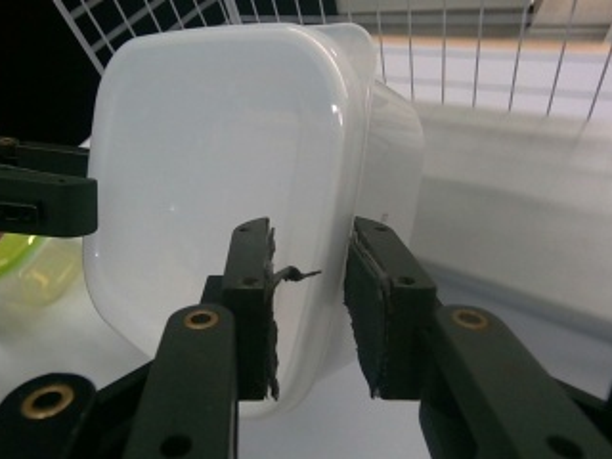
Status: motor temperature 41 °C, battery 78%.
<question>Is it the case that the container @ (222, 163) lies farther from the camera than pixel (452, 373)? Format: JSON</question>
<answer>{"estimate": true}</answer>
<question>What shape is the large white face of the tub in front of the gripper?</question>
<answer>It is roughly square with rounded corners.</answer>
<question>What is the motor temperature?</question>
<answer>41 °C</answer>
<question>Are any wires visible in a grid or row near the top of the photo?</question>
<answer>Yes, thin white wires run along the top.</answer>
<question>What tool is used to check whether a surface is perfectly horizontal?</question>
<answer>A spirit level</answer>
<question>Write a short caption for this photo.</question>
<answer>Robot gripper at a white plastic tub</answer>
